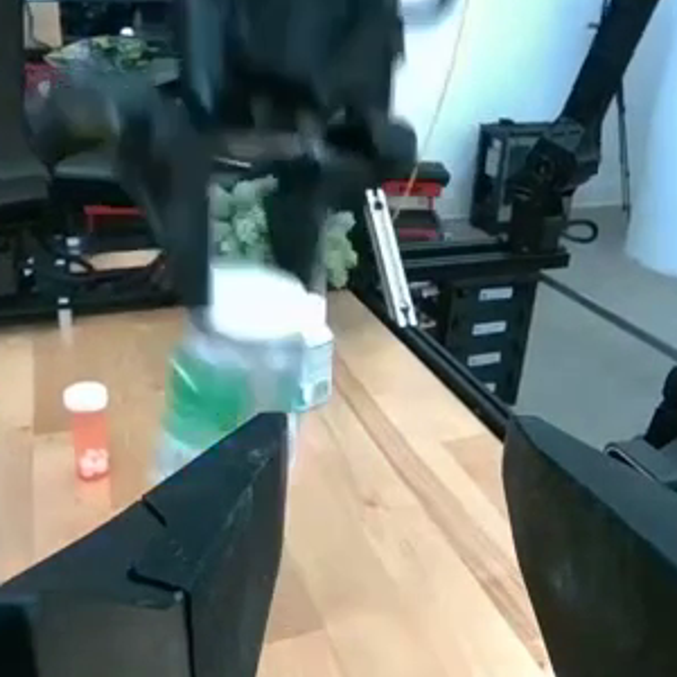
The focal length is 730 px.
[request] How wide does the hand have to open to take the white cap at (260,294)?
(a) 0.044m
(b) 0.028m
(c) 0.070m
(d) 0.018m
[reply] a
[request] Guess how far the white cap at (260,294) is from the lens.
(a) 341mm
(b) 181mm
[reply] a
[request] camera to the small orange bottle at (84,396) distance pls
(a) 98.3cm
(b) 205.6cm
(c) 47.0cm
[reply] c
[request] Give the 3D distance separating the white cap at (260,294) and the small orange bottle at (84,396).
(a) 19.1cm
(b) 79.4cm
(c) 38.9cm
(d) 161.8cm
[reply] a
